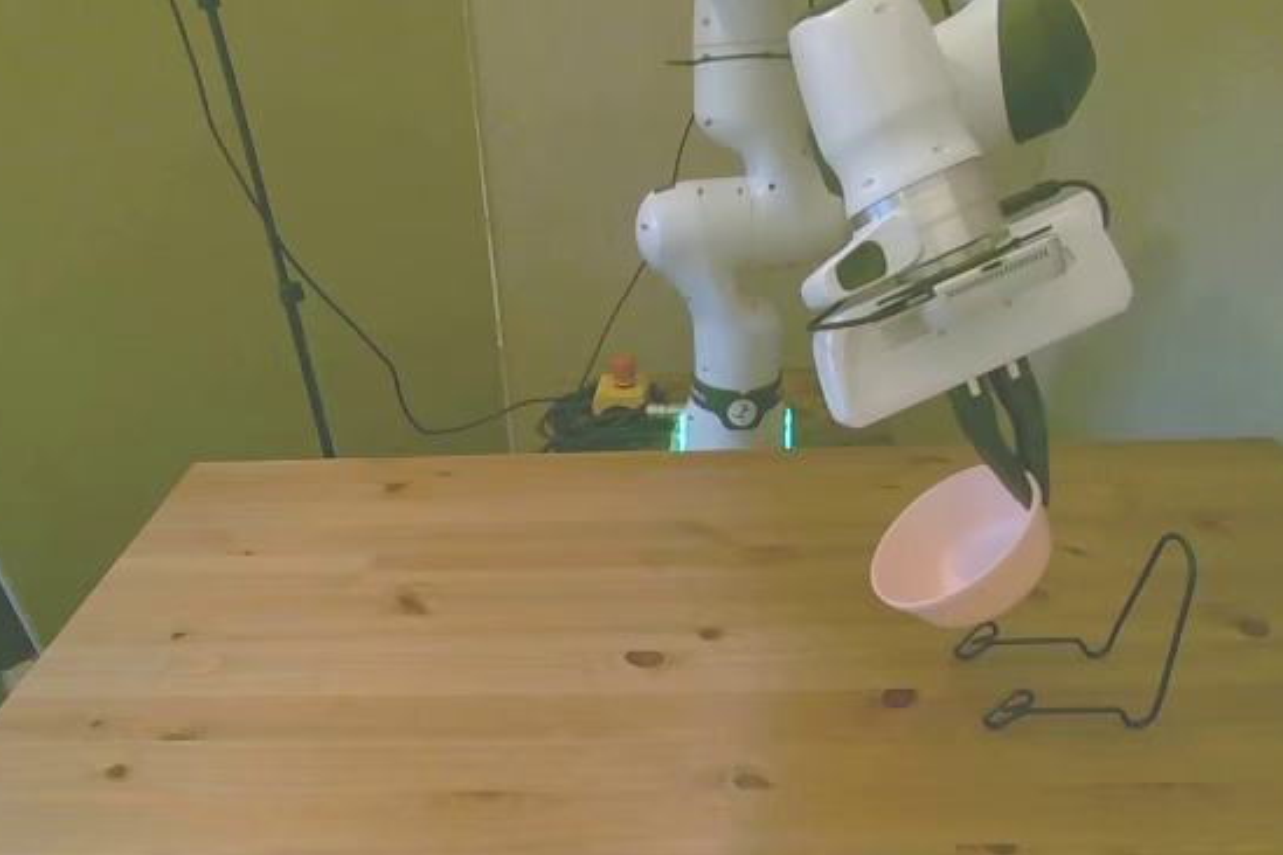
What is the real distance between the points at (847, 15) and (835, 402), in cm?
22.5
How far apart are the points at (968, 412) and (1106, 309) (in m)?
0.10
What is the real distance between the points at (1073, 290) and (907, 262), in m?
0.11
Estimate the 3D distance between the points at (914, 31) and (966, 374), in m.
0.20
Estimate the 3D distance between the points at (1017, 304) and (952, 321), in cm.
4.1
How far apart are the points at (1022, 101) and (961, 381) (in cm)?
18.4
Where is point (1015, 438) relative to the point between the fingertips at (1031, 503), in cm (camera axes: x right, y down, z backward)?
-1.7, -4.2, 1.3
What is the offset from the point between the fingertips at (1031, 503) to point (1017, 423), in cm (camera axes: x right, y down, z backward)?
-1.8, -5.1, 1.8
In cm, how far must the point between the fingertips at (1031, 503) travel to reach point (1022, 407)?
6.6
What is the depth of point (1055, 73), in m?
0.58
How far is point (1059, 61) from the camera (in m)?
0.58
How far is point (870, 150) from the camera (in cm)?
55.4
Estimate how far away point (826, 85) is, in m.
0.56
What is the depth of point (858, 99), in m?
0.55
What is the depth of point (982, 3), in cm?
60.0
